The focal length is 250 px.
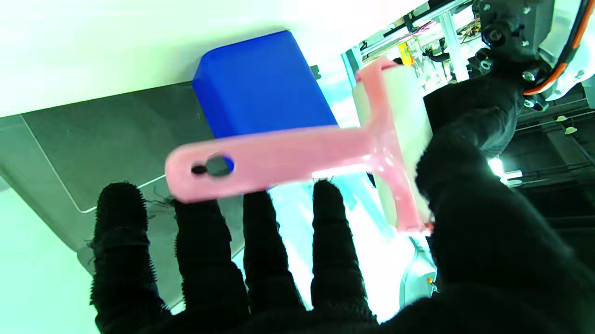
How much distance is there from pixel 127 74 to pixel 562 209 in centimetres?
421.6

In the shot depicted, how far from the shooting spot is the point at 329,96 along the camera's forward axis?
104.9 cm

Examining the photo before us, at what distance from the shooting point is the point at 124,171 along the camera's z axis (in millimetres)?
453

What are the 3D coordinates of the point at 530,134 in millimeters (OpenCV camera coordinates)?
(3045, -466, 3159)

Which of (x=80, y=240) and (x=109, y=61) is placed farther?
(x=80, y=240)

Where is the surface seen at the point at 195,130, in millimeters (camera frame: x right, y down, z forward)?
(-209, -90, 561)

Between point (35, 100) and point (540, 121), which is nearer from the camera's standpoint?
point (35, 100)

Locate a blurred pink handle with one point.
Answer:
(287, 160)

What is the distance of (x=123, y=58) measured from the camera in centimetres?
31.4

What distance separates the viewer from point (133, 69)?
13.96 inches

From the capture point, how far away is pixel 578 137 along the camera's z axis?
110.92 inches

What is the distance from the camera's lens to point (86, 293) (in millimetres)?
373

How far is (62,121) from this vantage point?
1.370ft

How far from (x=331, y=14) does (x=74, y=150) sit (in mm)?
531

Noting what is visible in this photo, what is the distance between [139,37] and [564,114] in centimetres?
431.0

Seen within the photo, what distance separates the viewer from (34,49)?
0.747 feet

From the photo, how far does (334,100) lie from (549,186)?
3.505 metres

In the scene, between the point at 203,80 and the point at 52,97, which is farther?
the point at 203,80
